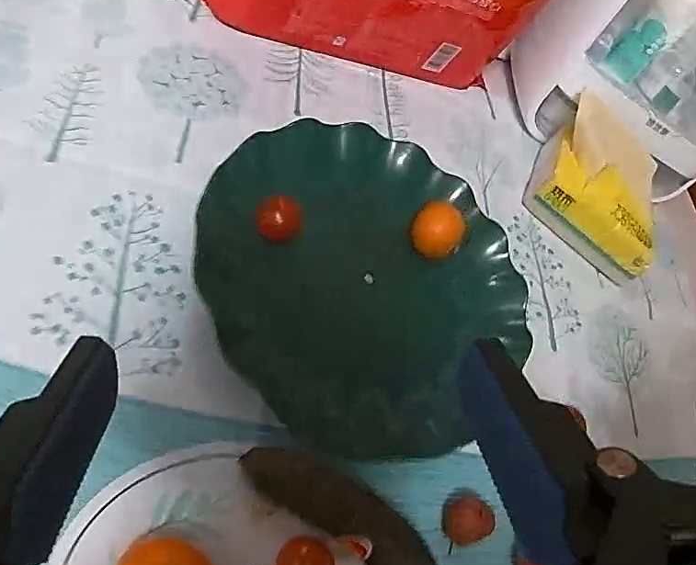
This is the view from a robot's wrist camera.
Need the closer of the spot at pixel (176, 327) and the spot at pixel (634, 152) to the camera. Return JSON. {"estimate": "spot at pixel (176, 327)"}
How much more distant from the viewpoint is the spot at pixel (434, 202) than the spot at pixel (311, 406)? In mm, please. Return JSON. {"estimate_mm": 92}
Which one is closer up, the spot at pixel (215, 285) or the spot at pixel (422, 19)? Return JSON. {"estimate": "spot at pixel (215, 285)"}
